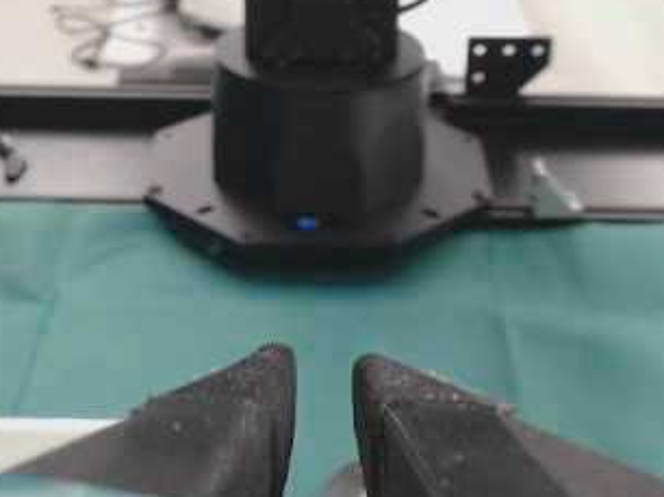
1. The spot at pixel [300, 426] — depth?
57.4 centimetres
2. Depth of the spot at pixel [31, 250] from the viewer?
68.3 centimetres
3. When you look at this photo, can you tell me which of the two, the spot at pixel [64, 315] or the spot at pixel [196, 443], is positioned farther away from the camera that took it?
the spot at pixel [64, 315]
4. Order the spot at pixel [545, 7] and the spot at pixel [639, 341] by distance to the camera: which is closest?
the spot at pixel [639, 341]
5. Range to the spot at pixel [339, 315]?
64.6 centimetres
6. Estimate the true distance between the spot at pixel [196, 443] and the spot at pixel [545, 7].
272.9 centimetres
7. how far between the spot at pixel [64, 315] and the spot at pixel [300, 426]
13.7 centimetres
